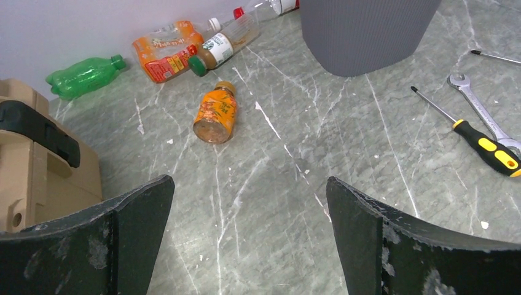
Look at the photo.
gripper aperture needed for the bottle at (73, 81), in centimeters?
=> It measures about 6.6 cm.
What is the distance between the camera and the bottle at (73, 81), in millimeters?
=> Approximately 572 mm.
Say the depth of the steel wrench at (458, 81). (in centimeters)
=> Looks like 45.8 cm.
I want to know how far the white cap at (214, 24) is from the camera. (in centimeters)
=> 58.8 cm from the camera.
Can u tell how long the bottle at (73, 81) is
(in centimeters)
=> 16.4 cm or so.
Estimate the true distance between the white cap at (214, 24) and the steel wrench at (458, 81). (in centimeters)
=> They're about 49.4 cm apart.
